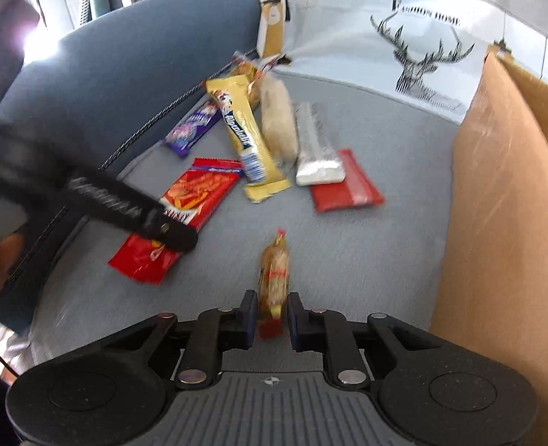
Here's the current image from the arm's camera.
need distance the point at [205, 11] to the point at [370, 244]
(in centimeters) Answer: 34.8 centimeters
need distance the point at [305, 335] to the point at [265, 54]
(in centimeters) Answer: 44.2 centimeters
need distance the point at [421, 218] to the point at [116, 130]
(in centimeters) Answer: 29.7 centimeters
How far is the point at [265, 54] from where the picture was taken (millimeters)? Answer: 392 millimeters
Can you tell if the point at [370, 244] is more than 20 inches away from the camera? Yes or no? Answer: no
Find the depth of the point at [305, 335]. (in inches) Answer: 3.5 inches
